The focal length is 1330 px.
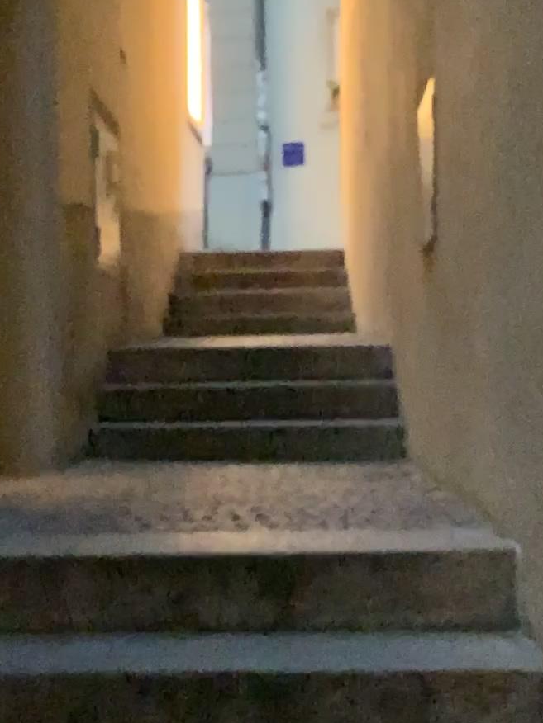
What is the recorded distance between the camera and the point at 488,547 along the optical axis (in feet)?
9.23

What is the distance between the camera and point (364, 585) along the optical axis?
2.78m

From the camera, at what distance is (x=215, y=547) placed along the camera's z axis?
2862 millimetres

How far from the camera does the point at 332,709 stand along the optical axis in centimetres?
247

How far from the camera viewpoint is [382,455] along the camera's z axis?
194 inches
